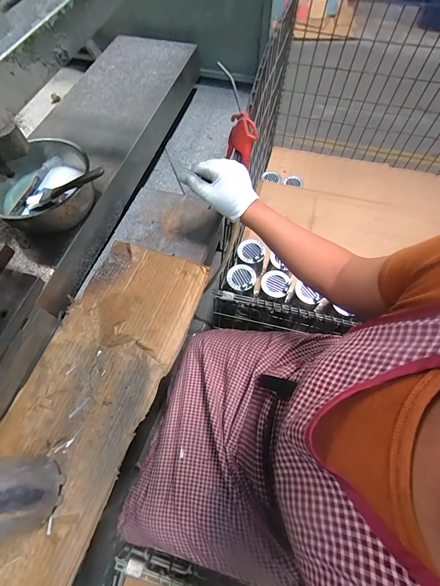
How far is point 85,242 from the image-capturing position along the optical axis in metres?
0.569

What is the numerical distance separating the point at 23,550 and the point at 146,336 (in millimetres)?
314

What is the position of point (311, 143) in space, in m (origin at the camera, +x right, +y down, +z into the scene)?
(0.500, -0.817, 1.570)

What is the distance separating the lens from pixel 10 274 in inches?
17.57

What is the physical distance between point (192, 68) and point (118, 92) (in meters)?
0.320

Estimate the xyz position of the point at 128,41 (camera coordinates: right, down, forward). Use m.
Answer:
(-0.263, -0.725, 0.827)

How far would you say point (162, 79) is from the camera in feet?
2.472

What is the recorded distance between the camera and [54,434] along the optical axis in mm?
430

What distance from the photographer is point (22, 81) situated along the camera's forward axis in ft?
0.939

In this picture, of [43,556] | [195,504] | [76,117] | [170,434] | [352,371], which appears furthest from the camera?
[76,117]

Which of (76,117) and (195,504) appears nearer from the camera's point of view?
(195,504)

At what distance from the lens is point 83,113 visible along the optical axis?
2.276 feet

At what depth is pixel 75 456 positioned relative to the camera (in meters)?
0.416

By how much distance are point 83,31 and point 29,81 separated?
113 mm

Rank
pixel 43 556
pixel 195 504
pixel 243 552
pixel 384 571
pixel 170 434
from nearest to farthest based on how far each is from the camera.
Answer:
pixel 384 571, pixel 43 556, pixel 243 552, pixel 195 504, pixel 170 434

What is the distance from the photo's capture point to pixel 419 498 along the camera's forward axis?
199 millimetres

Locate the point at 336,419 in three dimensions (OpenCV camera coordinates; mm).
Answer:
(114, 123, 279)

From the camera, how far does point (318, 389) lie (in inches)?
12.14

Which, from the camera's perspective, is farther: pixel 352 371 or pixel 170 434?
pixel 170 434

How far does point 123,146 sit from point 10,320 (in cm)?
44.1

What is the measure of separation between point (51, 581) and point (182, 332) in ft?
1.146

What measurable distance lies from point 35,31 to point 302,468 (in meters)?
0.504

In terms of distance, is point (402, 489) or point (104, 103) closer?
point (402, 489)
